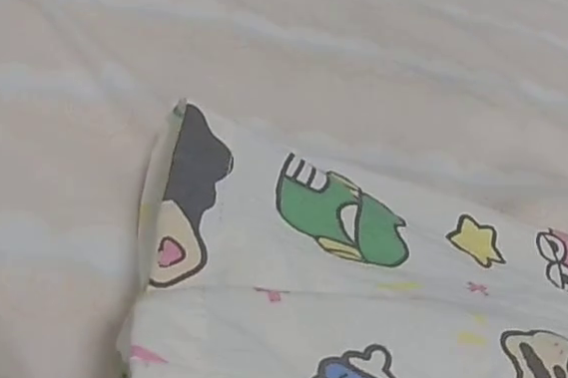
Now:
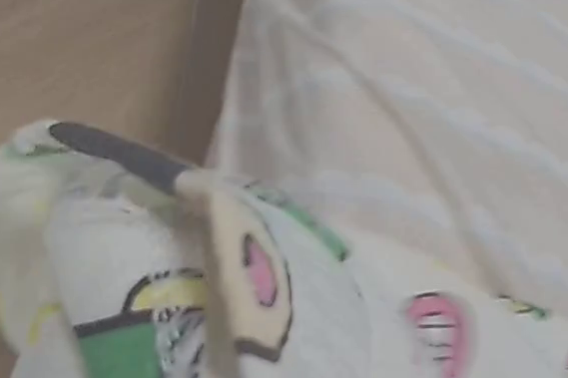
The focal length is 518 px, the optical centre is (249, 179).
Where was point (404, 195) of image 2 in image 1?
[32, 74]
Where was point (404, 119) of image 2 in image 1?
[53, 8]
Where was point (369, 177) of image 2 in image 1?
out of view
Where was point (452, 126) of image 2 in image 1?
[118, 7]
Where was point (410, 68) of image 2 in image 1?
out of view
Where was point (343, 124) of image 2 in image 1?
out of view
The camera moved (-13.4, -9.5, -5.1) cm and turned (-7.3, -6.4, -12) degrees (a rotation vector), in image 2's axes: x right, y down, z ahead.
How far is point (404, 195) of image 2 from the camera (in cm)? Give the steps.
In image 1: (32, 74)
Lens distortion: too large to triangulate
Estimated depth ~ 25.8 cm
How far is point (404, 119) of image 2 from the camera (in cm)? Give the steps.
In image 1: (53, 8)
Lens distortion: too large to triangulate
Estimated depth ~ 28.2 cm
